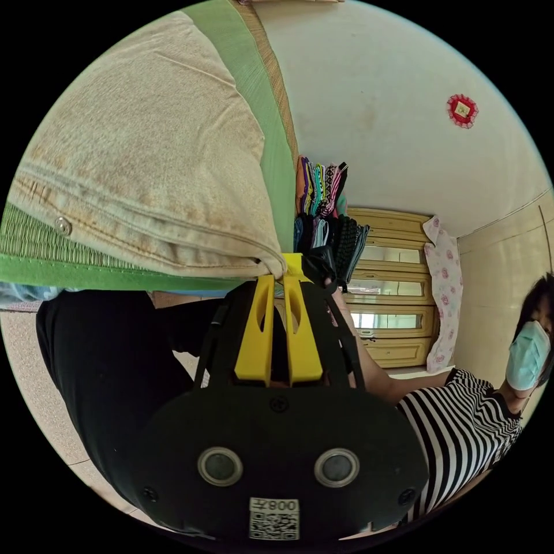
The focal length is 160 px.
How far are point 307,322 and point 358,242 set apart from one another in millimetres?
1015

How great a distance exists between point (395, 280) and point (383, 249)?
0.40m

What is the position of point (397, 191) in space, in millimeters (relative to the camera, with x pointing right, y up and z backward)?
(1230, 948, -1275)

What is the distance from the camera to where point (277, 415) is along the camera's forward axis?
0.04 m

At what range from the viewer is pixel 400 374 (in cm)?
145.0

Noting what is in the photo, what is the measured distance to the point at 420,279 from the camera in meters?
1.58

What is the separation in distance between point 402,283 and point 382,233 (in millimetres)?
641

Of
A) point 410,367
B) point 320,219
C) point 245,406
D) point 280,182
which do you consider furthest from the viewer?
point 410,367

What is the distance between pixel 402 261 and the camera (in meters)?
1.63

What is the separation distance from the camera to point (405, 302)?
160.4cm

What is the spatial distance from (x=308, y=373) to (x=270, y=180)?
1.999 ft

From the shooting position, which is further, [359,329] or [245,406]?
[359,329]

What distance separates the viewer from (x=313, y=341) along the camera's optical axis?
7.5 centimetres

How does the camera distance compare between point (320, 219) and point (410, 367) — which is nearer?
point (320, 219)

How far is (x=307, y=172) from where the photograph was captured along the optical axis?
0.96 meters

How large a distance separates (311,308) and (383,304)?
1.99m

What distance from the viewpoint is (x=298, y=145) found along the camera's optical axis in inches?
37.81

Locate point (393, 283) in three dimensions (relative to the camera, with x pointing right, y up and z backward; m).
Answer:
(1.342, -0.010, -1.649)

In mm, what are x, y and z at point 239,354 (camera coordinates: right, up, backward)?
(-19, -33, -69)

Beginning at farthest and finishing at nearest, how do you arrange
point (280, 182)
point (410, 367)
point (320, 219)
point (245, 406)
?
point (410, 367), point (320, 219), point (280, 182), point (245, 406)

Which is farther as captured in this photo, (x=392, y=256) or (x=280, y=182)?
(x=392, y=256)

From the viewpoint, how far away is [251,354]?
0.227ft

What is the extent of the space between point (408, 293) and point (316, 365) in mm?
2182
